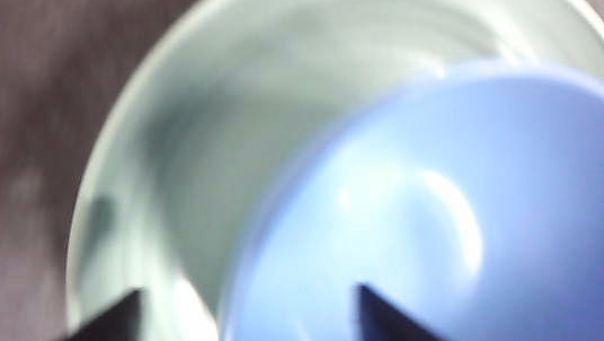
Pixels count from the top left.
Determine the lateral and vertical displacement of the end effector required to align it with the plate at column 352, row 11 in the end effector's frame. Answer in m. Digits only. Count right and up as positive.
(0.031, 0.063)

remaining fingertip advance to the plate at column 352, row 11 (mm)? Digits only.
66

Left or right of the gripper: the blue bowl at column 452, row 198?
right

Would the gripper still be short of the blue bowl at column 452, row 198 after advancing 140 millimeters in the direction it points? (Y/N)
N.

